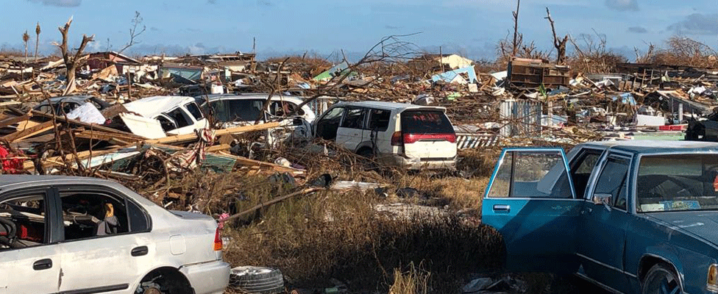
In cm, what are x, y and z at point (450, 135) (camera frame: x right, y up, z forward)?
(180, 22, 1627)

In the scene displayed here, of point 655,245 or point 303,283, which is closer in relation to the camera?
point 655,245

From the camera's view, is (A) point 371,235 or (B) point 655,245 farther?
(A) point 371,235

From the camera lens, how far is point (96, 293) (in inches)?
241

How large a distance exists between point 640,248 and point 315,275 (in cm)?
345

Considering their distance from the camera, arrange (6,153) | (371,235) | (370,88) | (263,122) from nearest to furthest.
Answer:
1. (371,235)
2. (6,153)
3. (263,122)
4. (370,88)

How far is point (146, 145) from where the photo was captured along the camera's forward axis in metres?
13.0

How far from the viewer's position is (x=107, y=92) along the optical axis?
24.8 metres

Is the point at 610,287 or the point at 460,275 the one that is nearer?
the point at 610,287

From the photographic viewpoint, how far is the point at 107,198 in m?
6.65

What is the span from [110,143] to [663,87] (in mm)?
26811

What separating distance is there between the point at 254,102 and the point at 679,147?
12.1m

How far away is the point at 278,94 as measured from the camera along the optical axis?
60.9ft

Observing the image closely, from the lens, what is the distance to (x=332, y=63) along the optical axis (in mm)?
37125

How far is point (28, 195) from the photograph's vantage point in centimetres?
609

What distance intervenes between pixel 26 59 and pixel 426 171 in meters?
26.7

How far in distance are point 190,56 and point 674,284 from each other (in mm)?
29092

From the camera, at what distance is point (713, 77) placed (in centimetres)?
3628

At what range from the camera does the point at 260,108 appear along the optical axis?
18297 millimetres

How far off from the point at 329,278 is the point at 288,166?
6597 millimetres

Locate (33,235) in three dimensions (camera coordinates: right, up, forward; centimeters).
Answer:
(-255, -70, 649)

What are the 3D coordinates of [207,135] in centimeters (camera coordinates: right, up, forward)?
(-257, 19, 1409)

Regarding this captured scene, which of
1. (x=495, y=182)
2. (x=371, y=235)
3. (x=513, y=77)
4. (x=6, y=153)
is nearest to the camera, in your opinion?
(x=495, y=182)
